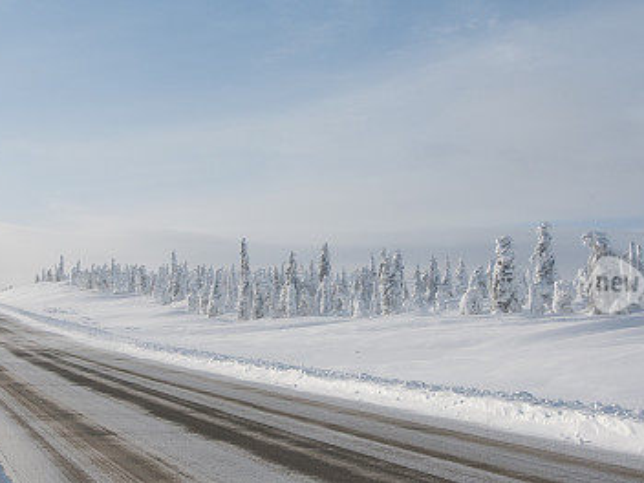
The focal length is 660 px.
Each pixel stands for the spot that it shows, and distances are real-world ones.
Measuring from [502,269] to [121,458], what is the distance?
52.7m

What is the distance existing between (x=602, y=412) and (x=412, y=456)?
13.6 ft

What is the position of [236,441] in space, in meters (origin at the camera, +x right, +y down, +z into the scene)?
(-1.22, 2.86, 9.09)

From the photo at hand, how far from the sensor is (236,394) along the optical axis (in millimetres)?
15362

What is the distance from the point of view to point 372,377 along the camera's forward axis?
17.7 m

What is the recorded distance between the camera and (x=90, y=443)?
28.6 ft

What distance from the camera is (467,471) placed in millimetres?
7447

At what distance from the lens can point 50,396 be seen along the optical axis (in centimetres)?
1392

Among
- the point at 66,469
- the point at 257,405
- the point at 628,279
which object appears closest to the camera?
the point at 66,469

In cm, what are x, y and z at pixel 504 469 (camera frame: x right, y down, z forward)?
(205, 263, 759)

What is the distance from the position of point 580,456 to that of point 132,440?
19.7 ft

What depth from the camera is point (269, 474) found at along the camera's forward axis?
711 centimetres

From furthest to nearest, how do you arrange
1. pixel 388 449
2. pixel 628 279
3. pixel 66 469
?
pixel 628 279, pixel 388 449, pixel 66 469

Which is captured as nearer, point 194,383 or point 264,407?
point 264,407

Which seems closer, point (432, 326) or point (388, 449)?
point (388, 449)

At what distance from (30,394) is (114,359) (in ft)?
38.9

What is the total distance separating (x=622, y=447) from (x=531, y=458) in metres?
1.80

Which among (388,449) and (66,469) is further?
(388,449)

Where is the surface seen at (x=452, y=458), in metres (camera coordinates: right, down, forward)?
(1.60, 2.72, 8.20)

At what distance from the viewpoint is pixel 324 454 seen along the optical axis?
8306 millimetres

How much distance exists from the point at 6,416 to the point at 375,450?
6.76 metres

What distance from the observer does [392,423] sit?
36.8ft

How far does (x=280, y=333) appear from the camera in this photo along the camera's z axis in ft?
127
